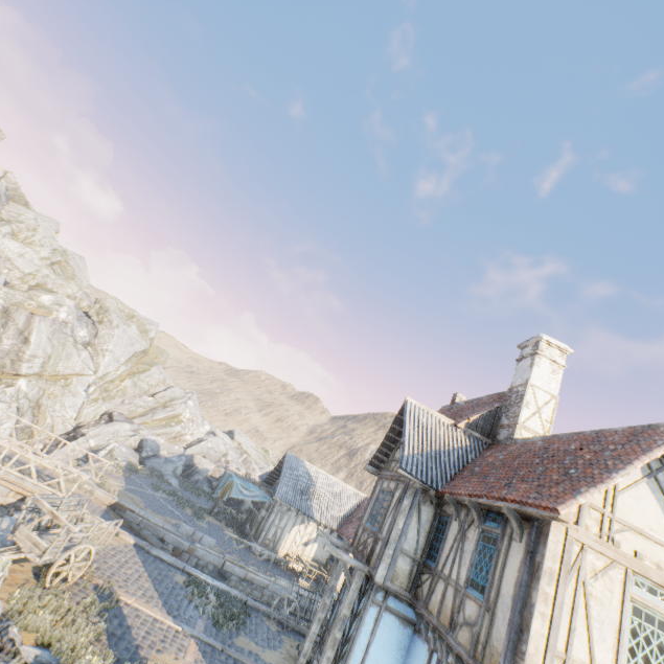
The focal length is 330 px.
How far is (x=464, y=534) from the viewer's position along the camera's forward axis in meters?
8.69

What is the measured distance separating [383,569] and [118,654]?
6.94 m

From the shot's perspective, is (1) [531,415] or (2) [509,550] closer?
(2) [509,550]

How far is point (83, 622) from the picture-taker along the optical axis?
8.06 meters

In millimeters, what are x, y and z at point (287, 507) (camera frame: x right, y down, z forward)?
(-3120, 12328, 23375)

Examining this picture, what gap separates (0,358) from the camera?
2695cm

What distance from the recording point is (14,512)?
11.2m

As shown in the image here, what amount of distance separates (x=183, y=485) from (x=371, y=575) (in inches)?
940

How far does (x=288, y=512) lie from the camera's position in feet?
76.4

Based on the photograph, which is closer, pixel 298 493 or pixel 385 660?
pixel 385 660

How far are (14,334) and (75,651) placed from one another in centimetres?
3000

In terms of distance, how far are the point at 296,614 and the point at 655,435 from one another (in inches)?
569

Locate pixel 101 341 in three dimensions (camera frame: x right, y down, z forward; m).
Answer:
(-23.34, 1.01, 34.06)

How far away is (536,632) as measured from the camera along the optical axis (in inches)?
228

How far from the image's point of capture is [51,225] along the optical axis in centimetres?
3499

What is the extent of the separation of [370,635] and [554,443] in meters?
7.67

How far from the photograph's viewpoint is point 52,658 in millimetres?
6939

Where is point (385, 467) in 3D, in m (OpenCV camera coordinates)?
(2.28, 5.79, 14.16)

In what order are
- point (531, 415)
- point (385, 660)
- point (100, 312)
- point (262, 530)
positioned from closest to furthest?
point (385, 660) < point (531, 415) < point (262, 530) < point (100, 312)

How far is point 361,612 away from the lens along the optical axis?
32.2ft

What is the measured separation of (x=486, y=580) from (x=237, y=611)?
1026 centimetres

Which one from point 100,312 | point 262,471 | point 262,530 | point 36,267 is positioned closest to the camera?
point 262,530

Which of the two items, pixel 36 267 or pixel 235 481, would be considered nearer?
pixel 235 481
